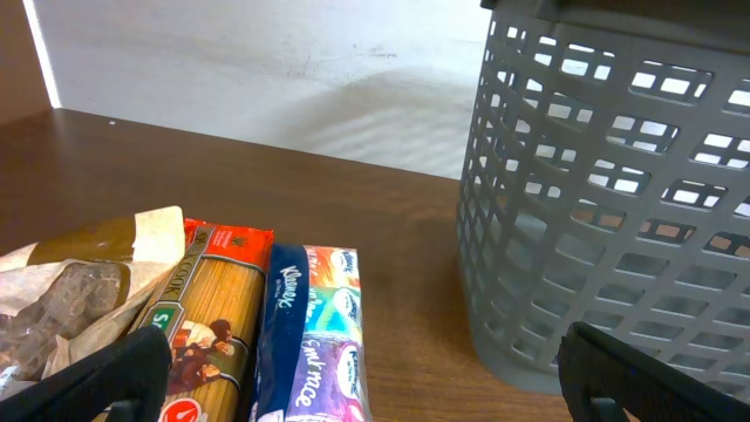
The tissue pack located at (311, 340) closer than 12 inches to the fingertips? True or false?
True.

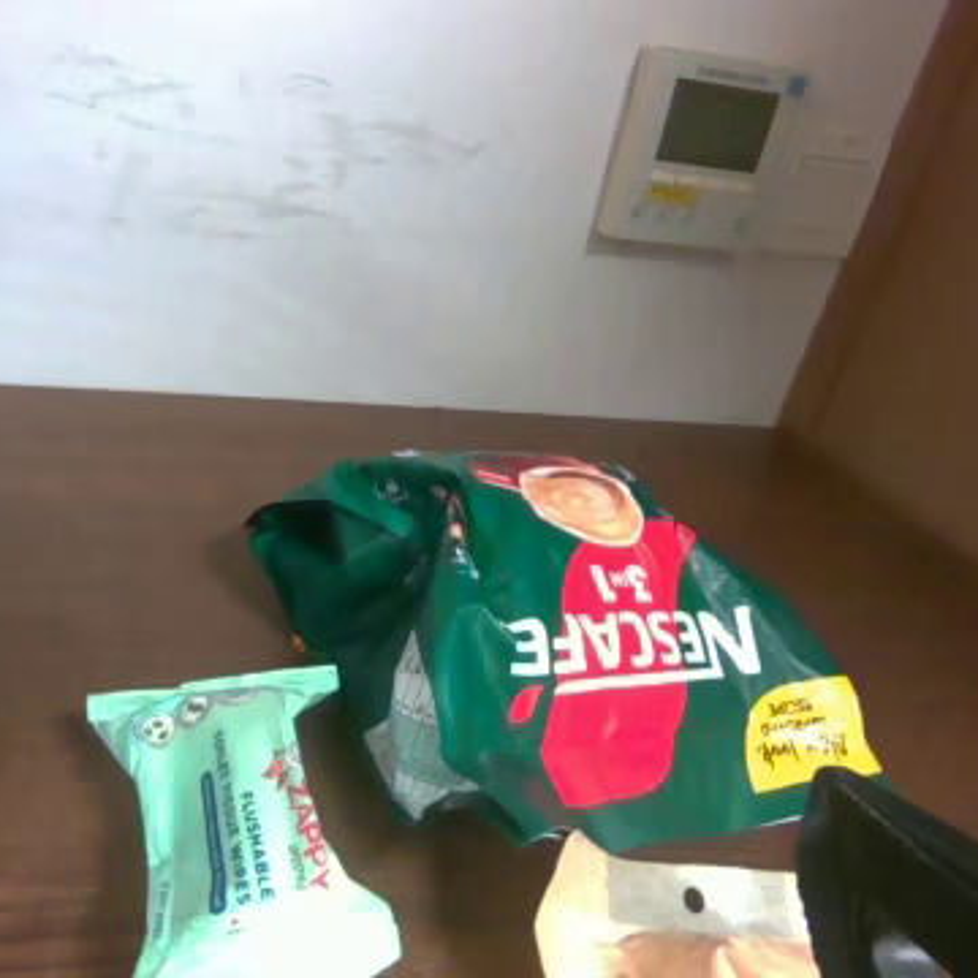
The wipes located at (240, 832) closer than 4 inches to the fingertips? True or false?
False.

